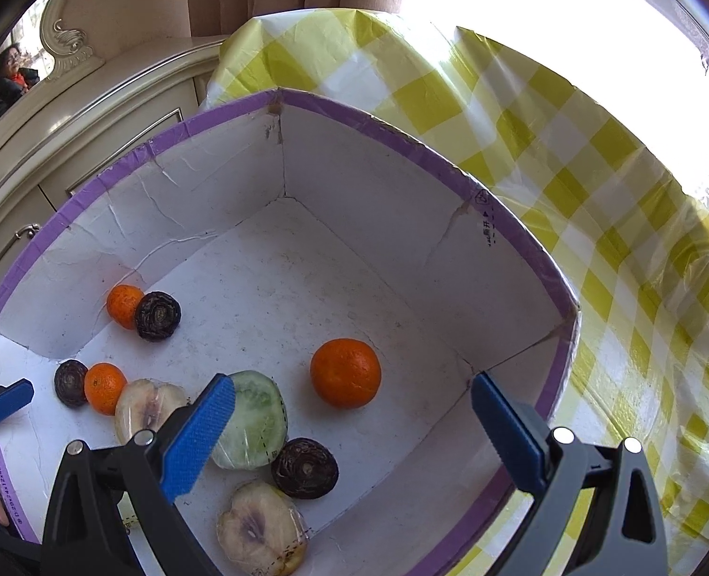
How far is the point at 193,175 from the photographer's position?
181mm

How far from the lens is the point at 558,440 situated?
0.059 m

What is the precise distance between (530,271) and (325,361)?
4.93 inches

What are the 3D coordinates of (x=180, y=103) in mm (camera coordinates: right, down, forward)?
(-270, -291, 323)

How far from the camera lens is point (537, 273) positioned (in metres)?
0.125

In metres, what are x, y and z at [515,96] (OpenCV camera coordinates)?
(0.218, -0.262, 0.284)

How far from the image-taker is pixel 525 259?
0.130 m

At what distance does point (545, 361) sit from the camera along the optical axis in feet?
0.377

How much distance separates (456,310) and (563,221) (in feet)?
0.890

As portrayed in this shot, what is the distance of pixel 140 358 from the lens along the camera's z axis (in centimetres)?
18.4

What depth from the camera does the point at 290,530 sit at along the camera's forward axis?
11.1 centimetres

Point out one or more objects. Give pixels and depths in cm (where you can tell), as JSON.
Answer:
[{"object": "passion fruit", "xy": [305, 468], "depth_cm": 14.7}, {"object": "person", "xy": [11, 76]}, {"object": "tangerine", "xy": [346, 372], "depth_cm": 16.2}, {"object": "yellow-and-white checked cloth", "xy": [590, 174]}]

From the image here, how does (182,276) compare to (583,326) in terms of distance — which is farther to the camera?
(583,326)

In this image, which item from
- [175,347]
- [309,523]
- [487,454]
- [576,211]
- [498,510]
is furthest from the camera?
[576,211]

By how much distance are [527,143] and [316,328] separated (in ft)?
1.195

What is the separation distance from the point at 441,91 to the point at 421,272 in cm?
19.7

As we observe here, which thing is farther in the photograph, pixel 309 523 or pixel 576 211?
pixel 576 211

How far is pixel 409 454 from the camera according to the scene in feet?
0.571
